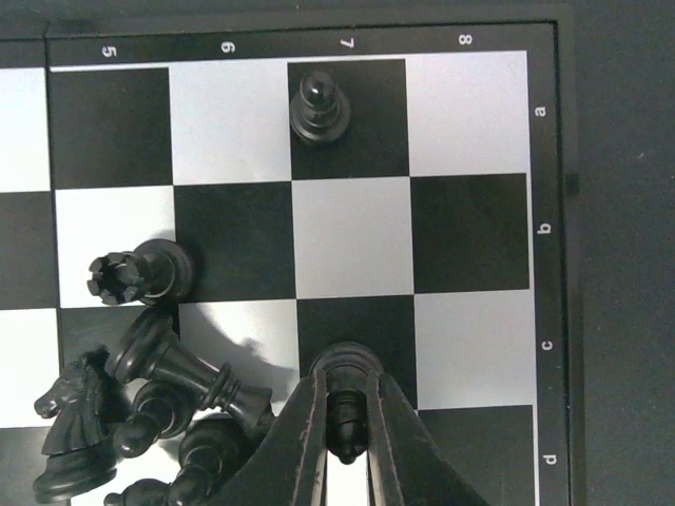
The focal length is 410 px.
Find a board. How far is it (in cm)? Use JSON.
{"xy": [416, 239], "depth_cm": 11.1}
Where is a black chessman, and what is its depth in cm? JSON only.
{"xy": [153, 274], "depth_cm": 9.7}
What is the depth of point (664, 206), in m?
0.13
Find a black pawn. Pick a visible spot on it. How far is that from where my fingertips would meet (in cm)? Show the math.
Where the fingertips would meet: at (345, 397), depth ≈ 9.6 cm
Black pawn: at (320, 105), depth ≈ 9.1 cm
Forward = object depth − fingertip depth = 9.1 − 9.6 = -0.5 cm
Right of the fingertips ≈ -0.6 cm
Down from the fingertips ≈ -6.6 cm
Straight-line distance = √(forward² + right² + down²) = √((-0.5)² + (-0.6)² + (-6.6)²) = 6.6 cm
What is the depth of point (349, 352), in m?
0.11
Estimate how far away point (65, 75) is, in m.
0.11
